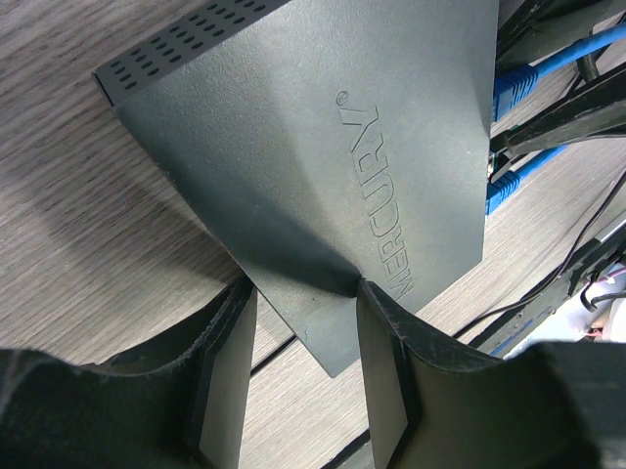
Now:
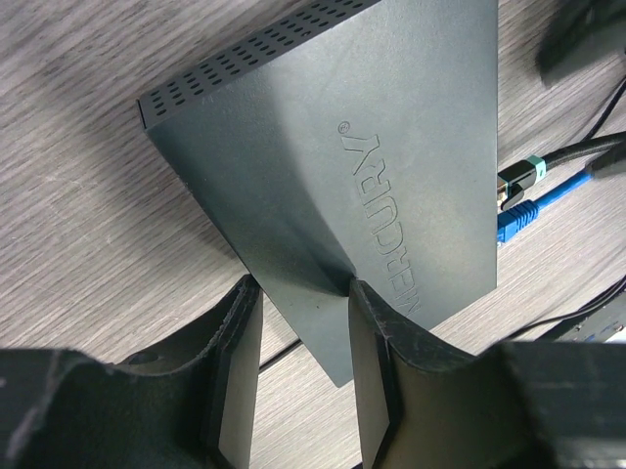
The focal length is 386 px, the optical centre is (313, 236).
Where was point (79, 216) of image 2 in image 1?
[31, 243]
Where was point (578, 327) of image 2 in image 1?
[520, 314]
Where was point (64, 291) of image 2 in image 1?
[10, 329]
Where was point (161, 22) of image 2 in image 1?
[133, 21]
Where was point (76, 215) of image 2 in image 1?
[27, 242]
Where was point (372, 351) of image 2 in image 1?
on the gripper
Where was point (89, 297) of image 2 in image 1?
[42, 332]
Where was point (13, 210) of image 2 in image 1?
out of view
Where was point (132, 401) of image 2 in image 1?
on the gripper
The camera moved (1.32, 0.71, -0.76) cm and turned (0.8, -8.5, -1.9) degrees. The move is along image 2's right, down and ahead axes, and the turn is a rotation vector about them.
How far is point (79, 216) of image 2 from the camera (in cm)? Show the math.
In image 1: (31, 243)
Lens distortion: small
Without the rotation = (31, 243) rotated by (-0.8, 8.5, 1.9) degrees = (111, 240)
Disparity in x = 111 - 79 = 32 px
Pixels from centre = 111 - 313 = -202 px
Depth = (focal length · move right - pixels from centre · move ahead) / disparity = (386 · 1.32 - (-202) · (-0.76)) / 32 = (509.52 - 153.52) / 32 = 356 / 32 = 11.1 cm
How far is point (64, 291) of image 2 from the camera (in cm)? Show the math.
In image 1: (10, 329)
Lens distortion: small
Without the rotation = (10, 329) rotated by (-0.8, 8.5, 1.9) degrees = (90, 317)
Disparity in x = 90 - 64 = 26 px
Pixels from centre = 90 - 313 = -223 px
Depth = (focal length · move right - pixels from centre · move ahead) / disparity = (386 · 1.32 - (-223) · (-0.76)) / 26 = (509.52 - 169.48) / 26 = 340.04 / 26 = 13.1 cm
